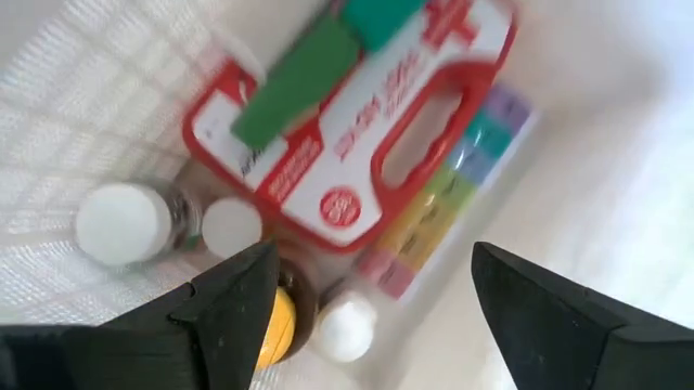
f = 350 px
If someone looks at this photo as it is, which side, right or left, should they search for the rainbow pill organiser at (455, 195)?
right

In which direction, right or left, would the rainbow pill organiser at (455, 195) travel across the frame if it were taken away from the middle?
right

